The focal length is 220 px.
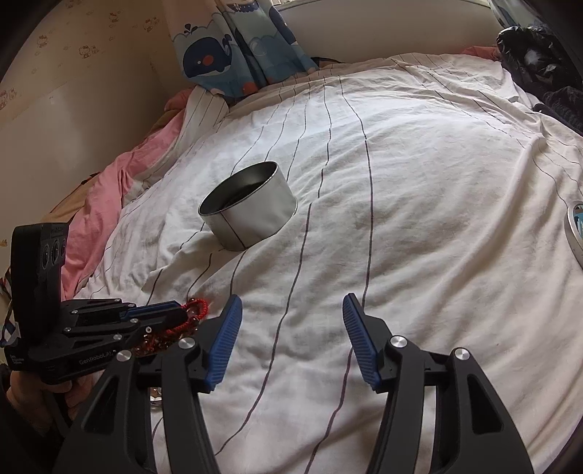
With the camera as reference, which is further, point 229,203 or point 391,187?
point 229,203

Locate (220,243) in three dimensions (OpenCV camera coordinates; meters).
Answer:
(-0.080, -0.002, 0.239)

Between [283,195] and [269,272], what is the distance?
0.265ft

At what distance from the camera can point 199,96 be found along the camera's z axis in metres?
0.662

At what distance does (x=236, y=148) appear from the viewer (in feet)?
1.483

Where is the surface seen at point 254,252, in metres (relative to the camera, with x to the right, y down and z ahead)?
(-0.032, 0.006, 0.184)

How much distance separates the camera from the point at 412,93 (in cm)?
40.1

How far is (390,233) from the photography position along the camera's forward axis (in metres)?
0.153

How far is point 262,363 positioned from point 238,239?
118mm

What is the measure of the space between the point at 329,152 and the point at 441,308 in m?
0.235

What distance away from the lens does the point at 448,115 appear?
27.9 centimetres

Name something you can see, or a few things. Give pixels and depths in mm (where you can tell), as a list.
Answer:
- pink blanket (109, 204): 386 mm
- whale-print curtain (226, 47)
- tin (251, 219): 200 mm

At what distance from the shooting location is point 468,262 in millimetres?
113

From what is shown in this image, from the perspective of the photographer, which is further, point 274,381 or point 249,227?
point 249,227

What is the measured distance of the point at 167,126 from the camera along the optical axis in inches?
22.48

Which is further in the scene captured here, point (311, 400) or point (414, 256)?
point (414, 256)

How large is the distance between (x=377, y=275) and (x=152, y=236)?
30.2 cm

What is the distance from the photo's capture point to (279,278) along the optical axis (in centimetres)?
17.2
